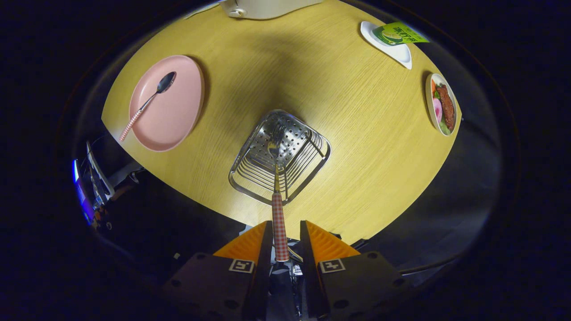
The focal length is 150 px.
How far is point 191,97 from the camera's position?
0.18m

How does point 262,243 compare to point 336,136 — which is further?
point 336,136

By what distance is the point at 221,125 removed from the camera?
0.21 metres

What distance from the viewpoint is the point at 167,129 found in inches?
7.68

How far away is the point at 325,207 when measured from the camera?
29.5cm

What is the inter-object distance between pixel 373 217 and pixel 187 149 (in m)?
0.48

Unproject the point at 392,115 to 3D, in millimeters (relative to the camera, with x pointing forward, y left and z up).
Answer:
(211, -197, 112)

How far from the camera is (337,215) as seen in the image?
0.31 meters

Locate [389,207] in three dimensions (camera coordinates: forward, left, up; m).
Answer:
(0.323, -0.279, -0.130)

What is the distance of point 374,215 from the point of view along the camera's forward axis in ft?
1.09

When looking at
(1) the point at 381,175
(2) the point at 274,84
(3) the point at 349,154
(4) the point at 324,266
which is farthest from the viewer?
(1) the point at 381,175

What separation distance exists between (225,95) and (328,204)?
0.31 meters

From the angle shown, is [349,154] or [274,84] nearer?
[274,84]

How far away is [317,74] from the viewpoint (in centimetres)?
18.1

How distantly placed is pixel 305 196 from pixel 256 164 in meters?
0.12

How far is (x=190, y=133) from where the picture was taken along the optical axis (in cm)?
21.0

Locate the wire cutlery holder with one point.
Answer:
[250,178]

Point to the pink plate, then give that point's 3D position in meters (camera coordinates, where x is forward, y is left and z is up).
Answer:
(178,116), at (0.189, 0.196, 0.102)

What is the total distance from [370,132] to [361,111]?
0.151 feet
